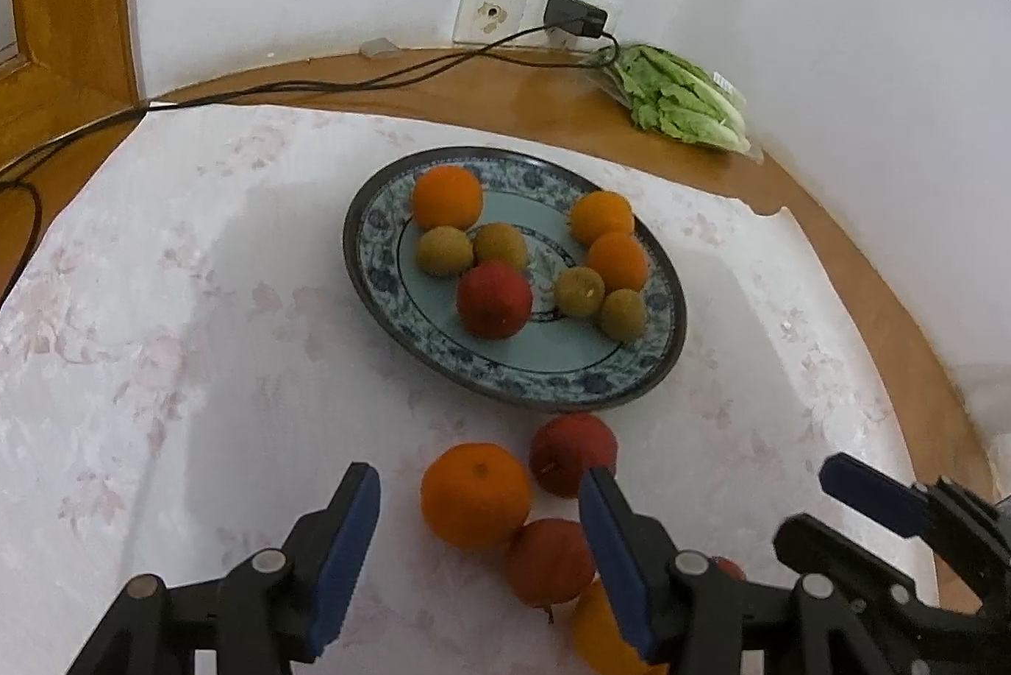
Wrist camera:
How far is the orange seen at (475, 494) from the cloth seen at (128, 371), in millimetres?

148 millimetres

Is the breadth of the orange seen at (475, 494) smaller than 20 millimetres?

Nope

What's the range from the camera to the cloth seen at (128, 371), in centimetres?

15 centimetres

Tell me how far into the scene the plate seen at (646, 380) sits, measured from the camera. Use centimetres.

19 centimetres

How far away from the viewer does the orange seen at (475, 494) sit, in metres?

0.13 metres

